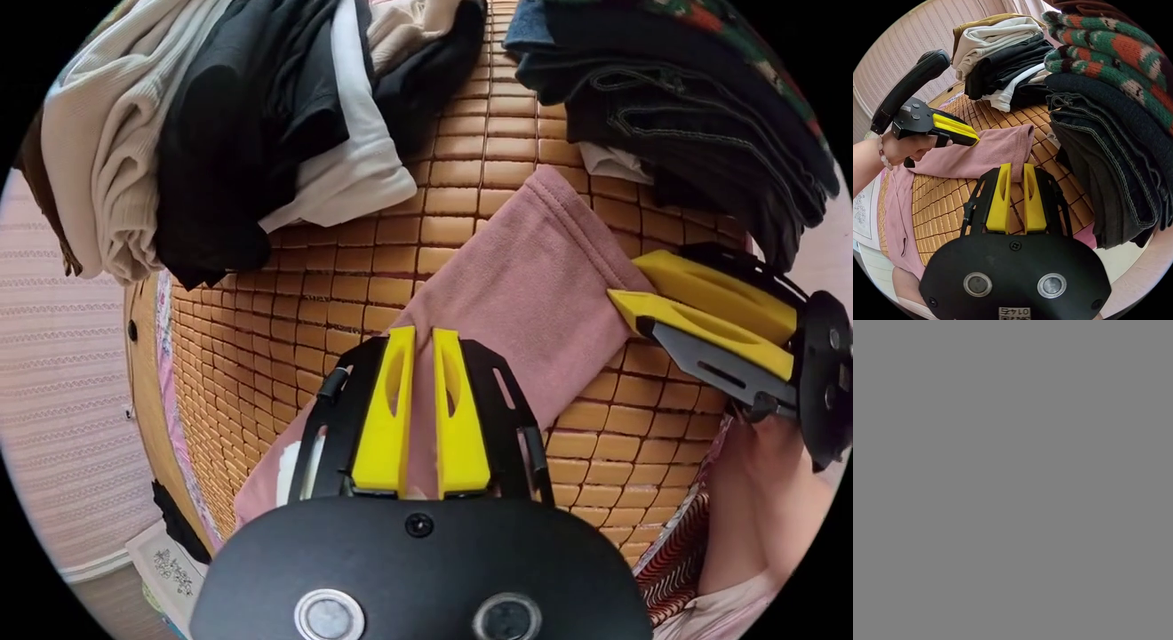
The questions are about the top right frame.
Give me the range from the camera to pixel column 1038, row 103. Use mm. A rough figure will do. 276 millimetres.
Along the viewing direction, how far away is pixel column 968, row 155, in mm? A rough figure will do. 219 millimetres.
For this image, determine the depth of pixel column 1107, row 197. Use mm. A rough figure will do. 70 millimetres.
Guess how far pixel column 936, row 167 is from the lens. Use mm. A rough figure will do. 243 millimetres.
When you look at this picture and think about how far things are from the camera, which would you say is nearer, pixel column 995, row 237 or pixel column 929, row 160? Pixel column 995, row 237.
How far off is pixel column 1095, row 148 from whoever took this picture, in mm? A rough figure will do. 84 millimetres.
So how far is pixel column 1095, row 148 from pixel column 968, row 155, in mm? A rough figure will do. 226 millimetres.
